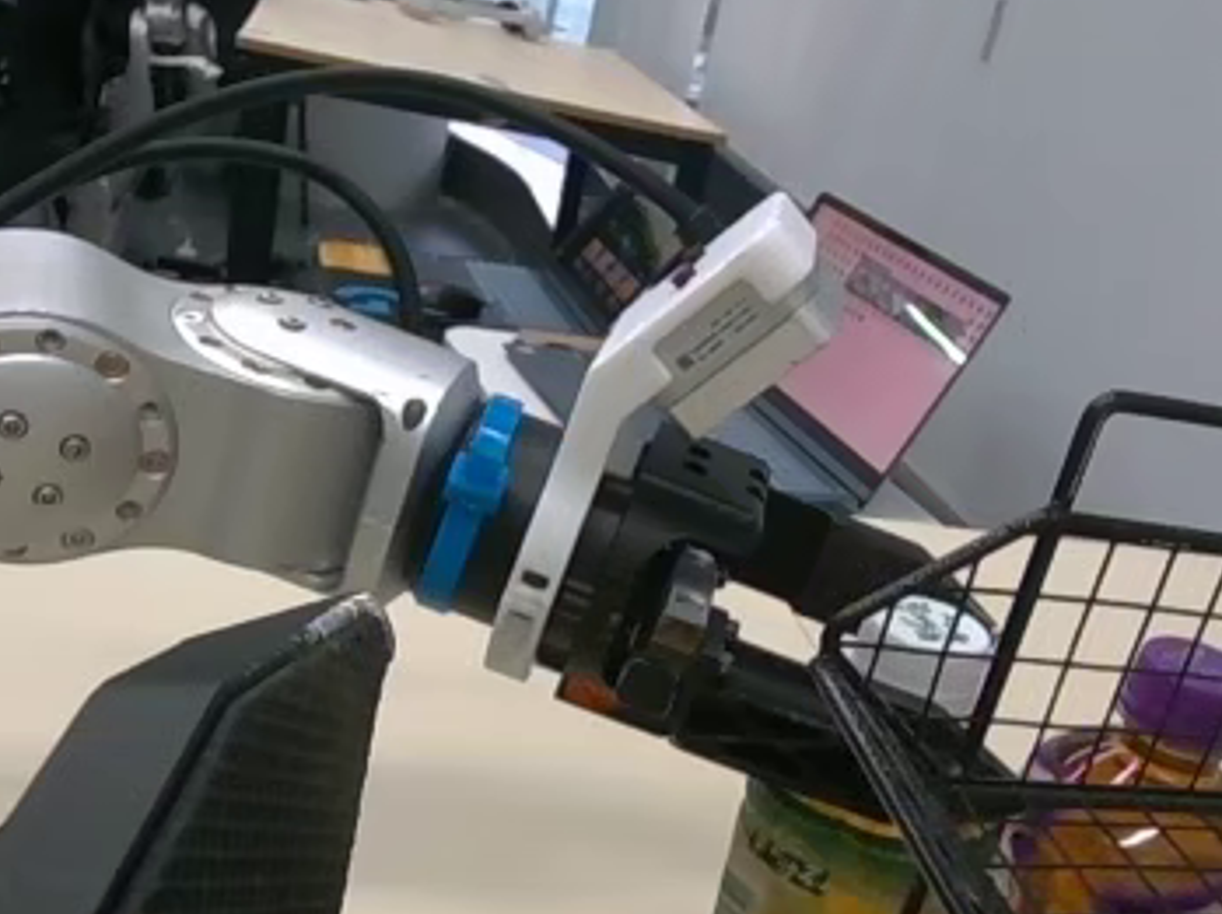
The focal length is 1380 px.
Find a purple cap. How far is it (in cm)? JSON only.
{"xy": [1185, 695], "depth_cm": 31.9}
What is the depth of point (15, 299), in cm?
25.2
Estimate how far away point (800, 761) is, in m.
0.291
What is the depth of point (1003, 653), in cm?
24.4
